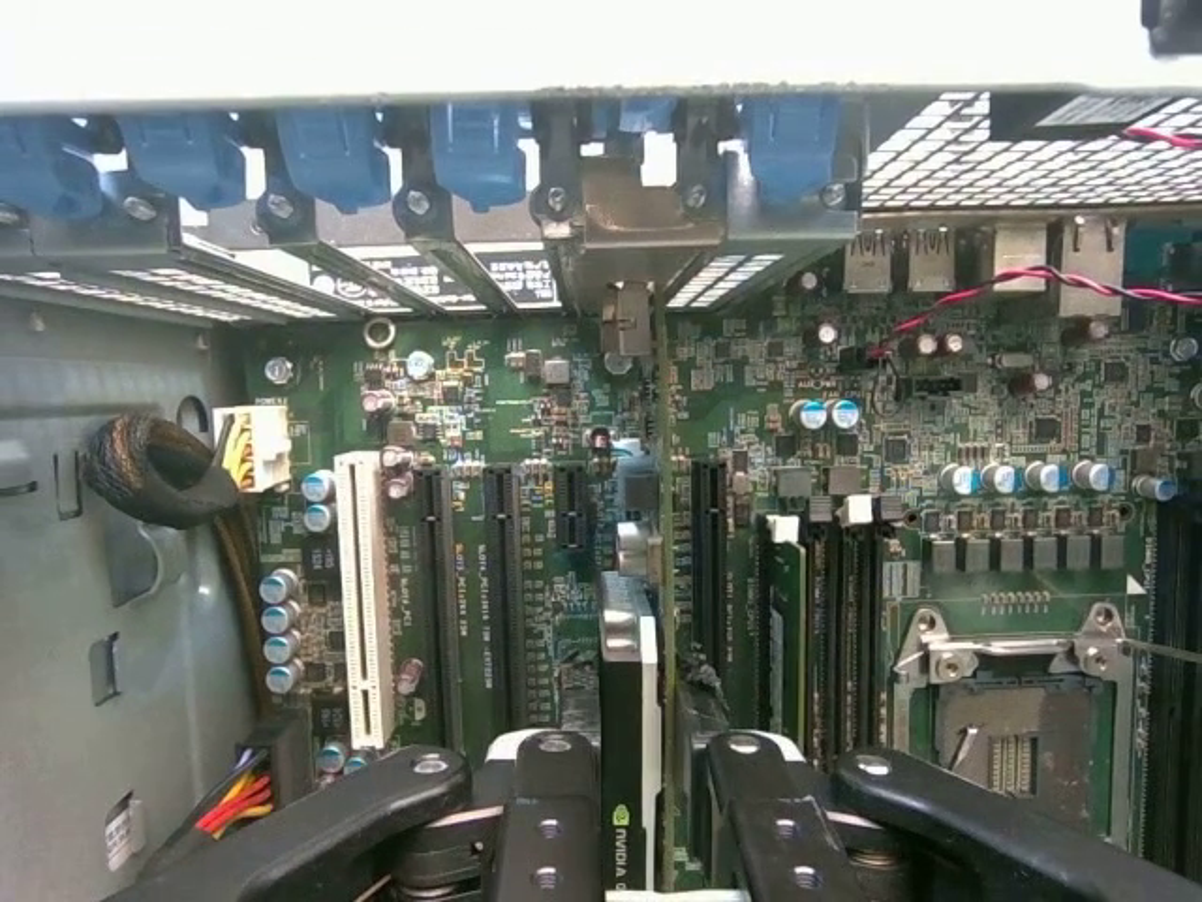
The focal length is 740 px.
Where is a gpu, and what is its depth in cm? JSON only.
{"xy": [633, 722], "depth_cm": 13.6}
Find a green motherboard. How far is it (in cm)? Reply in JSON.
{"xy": [940, 545], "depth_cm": 22.1}
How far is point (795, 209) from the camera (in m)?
0.11
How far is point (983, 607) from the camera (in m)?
0.23
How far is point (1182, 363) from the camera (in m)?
0.22
